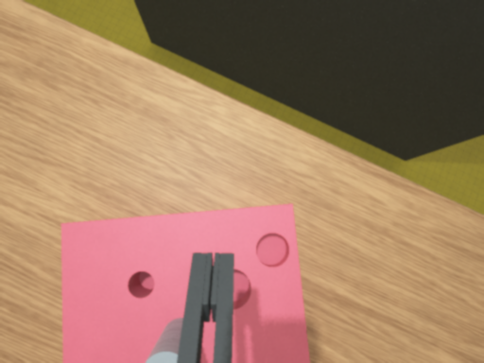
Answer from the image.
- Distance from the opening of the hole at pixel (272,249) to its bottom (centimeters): 1.5
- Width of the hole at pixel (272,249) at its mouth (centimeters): 2.9
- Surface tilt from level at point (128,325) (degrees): 0
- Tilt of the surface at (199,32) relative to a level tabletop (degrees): 90
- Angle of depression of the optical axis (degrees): 82
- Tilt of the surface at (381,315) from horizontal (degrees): 0
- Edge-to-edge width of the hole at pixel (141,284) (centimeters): 2.2
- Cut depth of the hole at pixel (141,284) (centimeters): 3.5
